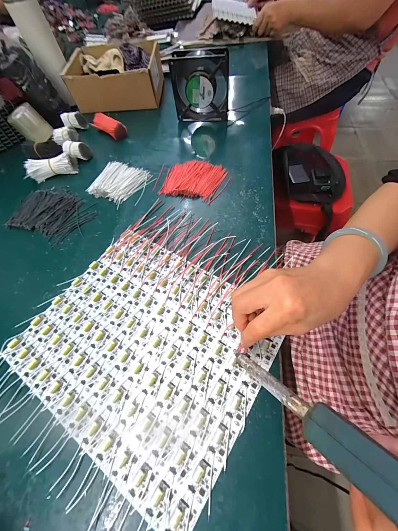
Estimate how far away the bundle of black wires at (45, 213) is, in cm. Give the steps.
Edges: (10, 217), (94, 217)
True span: about 15.5 cm
Span in the image = 94 - 10 = 84 px
Focal length: about 220 px
Depth = focal length * true span / span in the image = 220 * 15.5 / 84 = 40.6 cm
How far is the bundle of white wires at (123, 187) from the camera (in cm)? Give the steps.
Edges: (147, 170), (117, 207)
True span: about 9.4 cm
Span in the image = sqrt((147 - 117)^2 + (207 - 170)^2) = 48 px
Depth = focal length * true span / span in the image = 220 * 9.4 / 48 = 43.1 cm
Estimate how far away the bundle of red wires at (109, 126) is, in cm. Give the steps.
Edges: (93, 116), (126, 136)
True span: about 8.9 cm
Span in the image = sqrt((126 - 93)^2 + (136 - 116)^2) = 39 px
Depth = focal length * true span / span in the image = 220 * 8.9 / 39 = 50.2 cm
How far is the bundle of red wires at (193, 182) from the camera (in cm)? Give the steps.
Edges: (158, 193), (227, 172)
True span: about 13.7 cm
Span in the image = sqrt((227 - 158)^2 + (193 - 172)^2) = 72 px
Depth = focal length * true span / span in the image = 220 * 13.7 / 72 = 41.9 cm
